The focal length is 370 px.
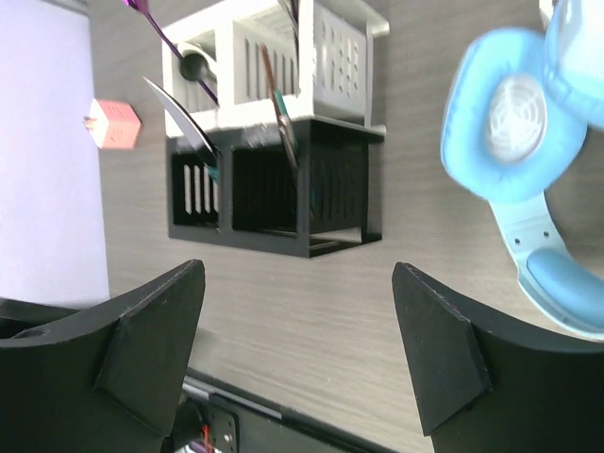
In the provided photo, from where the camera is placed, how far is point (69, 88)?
728 mm

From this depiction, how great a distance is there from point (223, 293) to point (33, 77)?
1.816ft

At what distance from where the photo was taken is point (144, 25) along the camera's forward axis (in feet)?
2.014

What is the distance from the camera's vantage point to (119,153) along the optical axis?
2.296 feet

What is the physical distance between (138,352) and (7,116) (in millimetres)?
775

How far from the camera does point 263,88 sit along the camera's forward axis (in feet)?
1.144

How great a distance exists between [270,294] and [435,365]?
399 millimetres

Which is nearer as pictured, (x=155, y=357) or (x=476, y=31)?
(x=155, y=357)

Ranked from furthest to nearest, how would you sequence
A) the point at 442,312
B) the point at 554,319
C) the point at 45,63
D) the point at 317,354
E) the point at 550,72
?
the point at 45,63 > the point at 317,354 > the point at 554,319 > the point at 550,72 > the point at 442,312

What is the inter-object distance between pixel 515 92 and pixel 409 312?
20.5cm

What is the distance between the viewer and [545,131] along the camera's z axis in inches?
10.04

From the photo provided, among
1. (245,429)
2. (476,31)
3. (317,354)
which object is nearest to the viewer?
(476,31)

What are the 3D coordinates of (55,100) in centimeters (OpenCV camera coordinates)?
(-48.2, -24.4, 70.9)

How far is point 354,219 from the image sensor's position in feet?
1.204

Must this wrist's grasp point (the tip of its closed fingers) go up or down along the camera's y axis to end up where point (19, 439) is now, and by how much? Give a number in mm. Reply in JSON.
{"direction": "down", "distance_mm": 16}

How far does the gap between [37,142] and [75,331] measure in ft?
2.558

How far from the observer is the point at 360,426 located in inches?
16.62

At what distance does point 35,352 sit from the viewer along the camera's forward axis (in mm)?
58

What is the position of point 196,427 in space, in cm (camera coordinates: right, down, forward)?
(-16.8, 31.7, 57.6)

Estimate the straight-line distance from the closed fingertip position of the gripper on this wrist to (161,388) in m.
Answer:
0.064

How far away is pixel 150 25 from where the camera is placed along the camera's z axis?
60.4 cm

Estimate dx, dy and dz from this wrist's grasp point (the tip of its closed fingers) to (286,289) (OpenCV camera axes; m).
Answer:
(-0.019, 0.063, 0.324)

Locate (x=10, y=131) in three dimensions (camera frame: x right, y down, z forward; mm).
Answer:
(-524, -169, 655)

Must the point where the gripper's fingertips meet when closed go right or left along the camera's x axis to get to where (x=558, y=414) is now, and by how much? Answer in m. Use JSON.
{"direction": "right", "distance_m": 0.043}

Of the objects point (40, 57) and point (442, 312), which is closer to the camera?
point (442, 312)

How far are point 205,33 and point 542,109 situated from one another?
0.290m

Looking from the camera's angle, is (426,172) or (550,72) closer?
(550,72)
